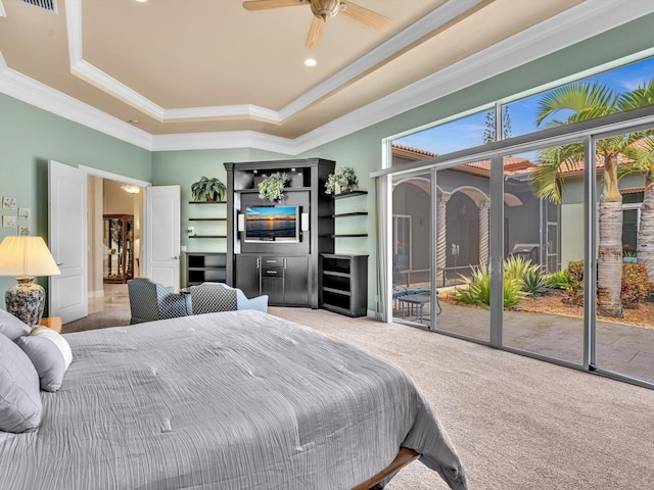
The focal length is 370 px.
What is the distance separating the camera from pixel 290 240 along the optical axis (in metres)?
6.37

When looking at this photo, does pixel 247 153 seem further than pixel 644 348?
Yes

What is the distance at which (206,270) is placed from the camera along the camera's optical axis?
22.2 feet

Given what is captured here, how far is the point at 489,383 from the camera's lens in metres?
3.05

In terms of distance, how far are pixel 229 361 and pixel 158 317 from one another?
2.74 metres

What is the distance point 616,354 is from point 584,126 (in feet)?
6.59

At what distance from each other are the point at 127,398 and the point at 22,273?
2.80m

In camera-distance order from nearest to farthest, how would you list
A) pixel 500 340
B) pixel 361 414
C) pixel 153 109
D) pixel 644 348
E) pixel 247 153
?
pixel 361 414
pixel 644 348
pixel 500 340
pixel 153 109
pixel 247 153

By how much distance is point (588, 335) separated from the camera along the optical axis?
3320 millimetres

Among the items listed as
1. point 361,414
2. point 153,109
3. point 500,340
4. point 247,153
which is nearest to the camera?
point 361,414

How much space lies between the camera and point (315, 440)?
1.30 meters

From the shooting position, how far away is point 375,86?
4703mm

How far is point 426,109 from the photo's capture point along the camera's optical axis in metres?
4.72

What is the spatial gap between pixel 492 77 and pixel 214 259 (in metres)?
5.30

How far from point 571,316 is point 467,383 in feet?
4.46

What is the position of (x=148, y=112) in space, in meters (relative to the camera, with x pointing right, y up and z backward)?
(-2.71, 2.01, -5.68)

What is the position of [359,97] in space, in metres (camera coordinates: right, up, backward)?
(0.44, 2.01, -5.08)

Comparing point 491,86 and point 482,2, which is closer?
point 482,2

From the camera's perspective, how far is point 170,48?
4098 millimetres

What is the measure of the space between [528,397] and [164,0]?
14.5 feet

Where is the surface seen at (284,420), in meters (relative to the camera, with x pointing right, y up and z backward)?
(-0.14, -0.59, -1.26)

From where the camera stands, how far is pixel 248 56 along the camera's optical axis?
4293 millimetres

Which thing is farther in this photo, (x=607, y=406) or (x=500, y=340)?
(x=500, y=340)
